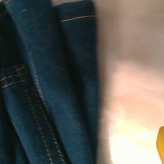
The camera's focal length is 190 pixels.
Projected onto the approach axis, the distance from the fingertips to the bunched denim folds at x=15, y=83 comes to 6 centimeters.
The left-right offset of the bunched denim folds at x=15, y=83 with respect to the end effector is 5 centimeters to the left.
